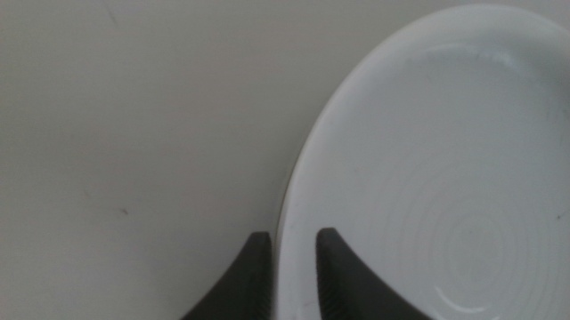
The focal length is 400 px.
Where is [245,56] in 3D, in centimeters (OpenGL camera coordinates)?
(-1.6, 4.2, -16.4)

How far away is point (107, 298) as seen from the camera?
5.27 inches

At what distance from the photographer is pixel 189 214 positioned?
5.75 inches

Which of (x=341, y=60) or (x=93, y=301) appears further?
(x=341, y=60)

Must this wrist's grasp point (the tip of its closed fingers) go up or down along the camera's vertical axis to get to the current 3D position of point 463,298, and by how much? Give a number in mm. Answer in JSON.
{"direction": "down", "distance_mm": 20}

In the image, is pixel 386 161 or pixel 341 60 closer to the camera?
pixel 386 161

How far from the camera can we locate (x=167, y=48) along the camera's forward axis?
15.3cm

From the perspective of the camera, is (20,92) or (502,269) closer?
(20,92)

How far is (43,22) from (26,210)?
66 millimetres

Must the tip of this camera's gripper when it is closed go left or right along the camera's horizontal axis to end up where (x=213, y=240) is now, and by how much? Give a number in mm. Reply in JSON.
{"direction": "left", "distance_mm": 30}

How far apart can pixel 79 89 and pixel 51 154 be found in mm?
25

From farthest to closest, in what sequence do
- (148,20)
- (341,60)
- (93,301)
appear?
(341,60) > (148,20) > (93,301)

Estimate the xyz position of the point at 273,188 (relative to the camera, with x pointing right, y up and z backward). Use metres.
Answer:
(-0.004, -0.011, -0.157)

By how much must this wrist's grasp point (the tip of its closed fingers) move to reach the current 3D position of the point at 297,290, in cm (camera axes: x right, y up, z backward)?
(0.0, -1.1, -1.2)

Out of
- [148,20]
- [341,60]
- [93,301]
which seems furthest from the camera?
[341,60]

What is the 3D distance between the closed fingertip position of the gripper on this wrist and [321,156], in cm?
3.7

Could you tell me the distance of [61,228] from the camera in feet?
0.435

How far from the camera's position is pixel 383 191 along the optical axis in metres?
0.147

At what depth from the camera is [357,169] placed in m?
0.143

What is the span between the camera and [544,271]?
179mm

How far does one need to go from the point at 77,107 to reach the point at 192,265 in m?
0.068

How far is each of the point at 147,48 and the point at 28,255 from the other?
0.081 meters

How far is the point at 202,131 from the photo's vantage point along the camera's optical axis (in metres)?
0.152

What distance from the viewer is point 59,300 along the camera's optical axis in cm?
12.9

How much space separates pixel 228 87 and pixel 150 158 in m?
0.041

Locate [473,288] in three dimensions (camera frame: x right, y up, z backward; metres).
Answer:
(0.071, -0.048, -0.153)

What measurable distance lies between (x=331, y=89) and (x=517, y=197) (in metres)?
0.096
